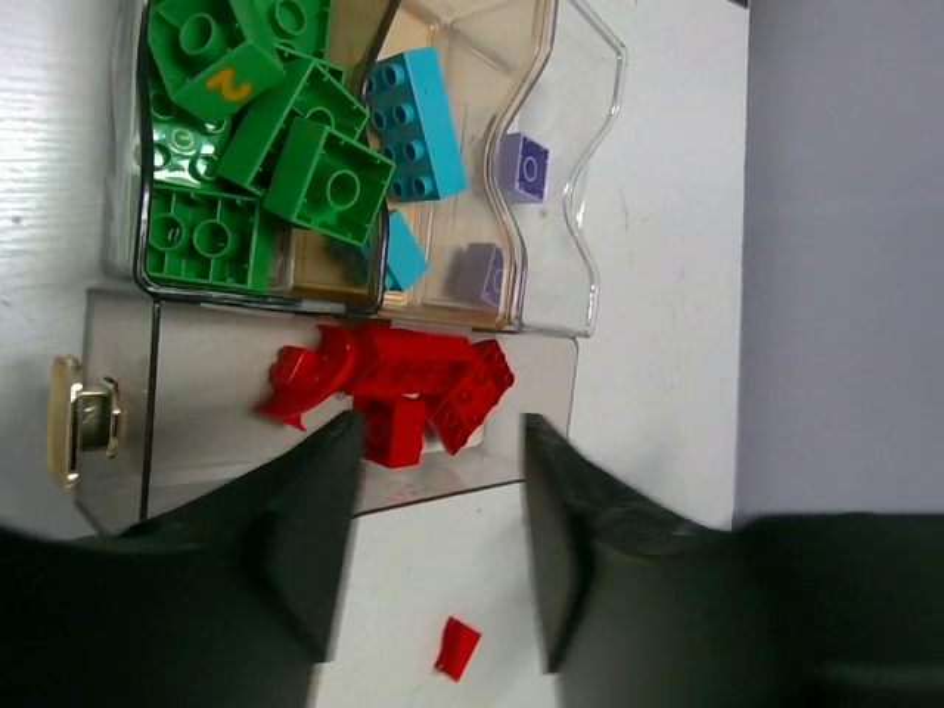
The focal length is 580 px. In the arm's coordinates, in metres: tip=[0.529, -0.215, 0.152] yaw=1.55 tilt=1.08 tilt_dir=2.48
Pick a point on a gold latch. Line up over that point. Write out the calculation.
Gold latch: at (81, 421)
Spot straight below the gripper: (213, 379)
Offset right in the picture ≈ -0.058 m
Offset up in the picture ≈ -0.003 m
Picture right, in the arm's axes = (cos(yaw), sin(yaw)) = (cos(1.55), sin(1.55)) = (0.021, 1.000)
Picture up, in the arm's axes = (-sin(yaw), cos(yaw)) = (-1.000, 0.021)
Move = offset right · picture right + offset up · picture up = -0.058 · (0.021, 1.000) + (-0.003) · (-1.000, 0.021) = (0.002, -0.058) m
Target = tip + move = (0.529, -0.215) + (0.002, -0.058) = (0.531, -0.273) m
Distance to move = √(0.002² + (-0.058)²) = 0.058 m
Lined up before moving (within 0.02 m)? 0.058 ≥ 0.02, so no
